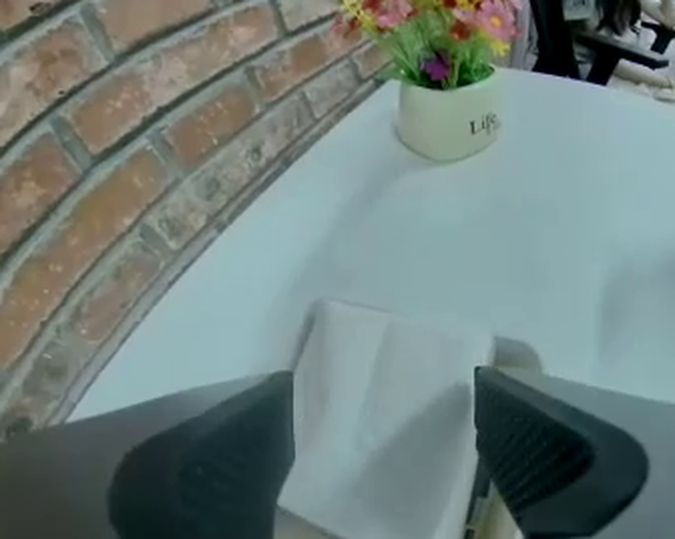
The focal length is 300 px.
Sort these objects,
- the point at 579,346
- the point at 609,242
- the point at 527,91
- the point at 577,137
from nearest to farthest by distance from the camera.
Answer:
the point at 579,346 < the point at 609,242 < the point at 577,137 < the point at 527,91

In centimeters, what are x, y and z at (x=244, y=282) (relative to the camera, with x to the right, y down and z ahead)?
(-8.6, 1.3, 28.0)

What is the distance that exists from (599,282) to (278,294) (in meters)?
0.262

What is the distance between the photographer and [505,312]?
0.642 feet

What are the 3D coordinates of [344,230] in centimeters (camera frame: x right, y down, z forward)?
(0.6, -3.7, 28.2)

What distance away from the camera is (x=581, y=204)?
8.66 inches

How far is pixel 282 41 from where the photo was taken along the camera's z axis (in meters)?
0.289

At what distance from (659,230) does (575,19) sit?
0.881 m

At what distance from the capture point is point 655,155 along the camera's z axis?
21.8 cm

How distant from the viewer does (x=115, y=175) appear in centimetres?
22.4

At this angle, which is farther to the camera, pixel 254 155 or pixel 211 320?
pixel 254 155

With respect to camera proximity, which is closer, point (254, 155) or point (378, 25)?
point (378, 25)

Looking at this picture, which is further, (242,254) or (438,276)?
(242,254)

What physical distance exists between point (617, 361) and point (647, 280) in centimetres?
7.9

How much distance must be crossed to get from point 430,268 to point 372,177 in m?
0.132

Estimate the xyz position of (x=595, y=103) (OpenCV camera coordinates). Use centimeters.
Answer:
(36.0, -22.9, 29.0)

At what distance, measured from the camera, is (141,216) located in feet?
0.842

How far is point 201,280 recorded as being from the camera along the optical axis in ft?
0.972

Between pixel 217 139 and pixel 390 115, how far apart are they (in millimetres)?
229

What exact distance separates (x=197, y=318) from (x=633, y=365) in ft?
1.133

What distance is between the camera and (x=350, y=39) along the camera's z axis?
14.47 inches

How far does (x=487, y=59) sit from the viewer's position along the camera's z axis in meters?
0.234

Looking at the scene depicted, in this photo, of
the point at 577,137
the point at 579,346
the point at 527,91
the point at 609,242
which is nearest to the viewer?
the point at 579,346
